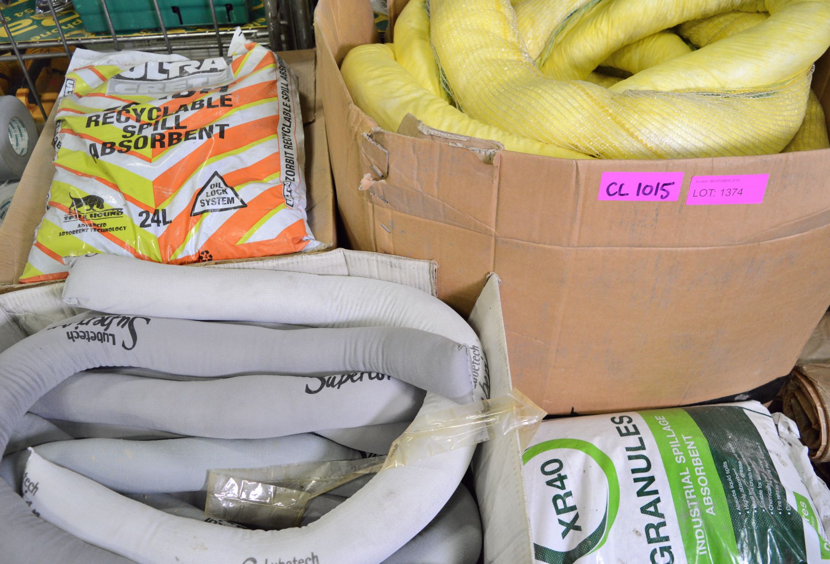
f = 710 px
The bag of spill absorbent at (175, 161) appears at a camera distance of 106.3 cm.
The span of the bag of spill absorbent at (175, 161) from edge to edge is 39.0 cm.
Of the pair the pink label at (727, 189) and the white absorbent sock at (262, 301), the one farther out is the white absorbent sock.
